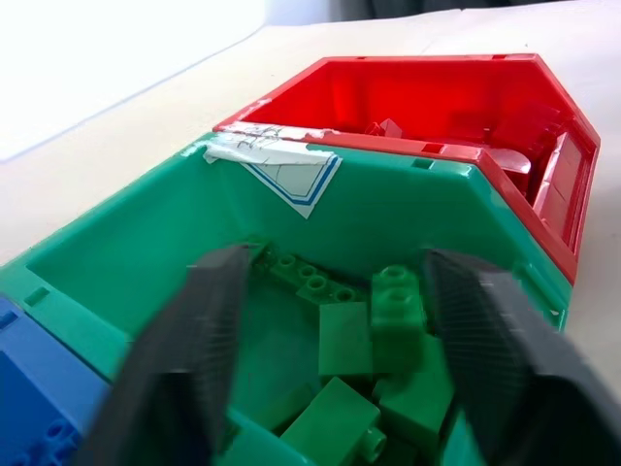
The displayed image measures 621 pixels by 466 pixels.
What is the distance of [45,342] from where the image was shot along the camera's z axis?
11.1 cm

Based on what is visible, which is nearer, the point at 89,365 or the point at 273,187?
the point at 89,365

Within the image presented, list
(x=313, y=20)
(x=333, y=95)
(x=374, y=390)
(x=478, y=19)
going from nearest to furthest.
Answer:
(x=374, y=390)
(x=333, y=95)
(x=478, y=19)
(x=313, y=20)

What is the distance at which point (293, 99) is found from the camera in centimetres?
23.9

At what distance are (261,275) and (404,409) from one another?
11.2 centimetres

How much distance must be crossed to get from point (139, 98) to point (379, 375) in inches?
22.43

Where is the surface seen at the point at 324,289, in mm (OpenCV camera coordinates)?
(7, 27, 184)

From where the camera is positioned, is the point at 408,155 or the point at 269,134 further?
the point at 269,134

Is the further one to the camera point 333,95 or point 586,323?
point 333,95

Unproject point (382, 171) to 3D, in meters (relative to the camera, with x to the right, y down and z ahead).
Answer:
(0.028, -0.025, 0.150)

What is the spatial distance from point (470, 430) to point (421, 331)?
0.184 ft

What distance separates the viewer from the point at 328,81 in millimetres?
259

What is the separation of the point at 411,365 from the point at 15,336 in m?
0.128

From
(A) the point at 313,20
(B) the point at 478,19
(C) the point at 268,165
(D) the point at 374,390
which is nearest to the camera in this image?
(D) the point at 374,390

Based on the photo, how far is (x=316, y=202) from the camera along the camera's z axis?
18.0 centimetres

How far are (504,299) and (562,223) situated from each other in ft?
0.391

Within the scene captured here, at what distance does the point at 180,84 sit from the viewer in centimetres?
59.9

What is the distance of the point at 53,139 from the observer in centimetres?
48.5

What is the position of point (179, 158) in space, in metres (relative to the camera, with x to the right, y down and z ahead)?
(-0.065, -0.038, 0.191)

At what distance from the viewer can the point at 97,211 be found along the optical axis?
0.542 feet

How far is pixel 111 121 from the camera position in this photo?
519mm

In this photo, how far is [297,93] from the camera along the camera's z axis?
240mm

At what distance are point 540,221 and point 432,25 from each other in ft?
1.900
